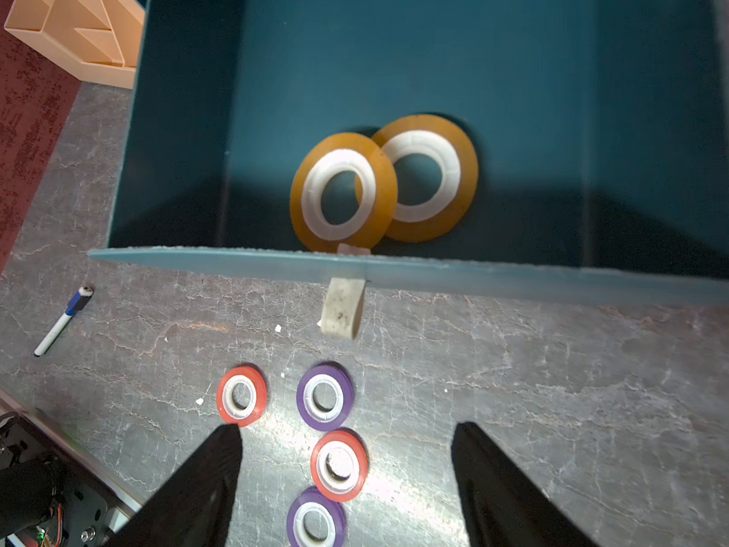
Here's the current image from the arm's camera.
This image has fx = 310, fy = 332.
Let me know the depth of the surface at x=266, y=472.
11.7in.
How far does the camera sit from the surface at x=3, y=467?
13.6in.
Camera-to-surface at x=523, y=136 range?
5.4in.
Looking at this photo, what's the depth of the surface at x=320, y=44?
6.5in.
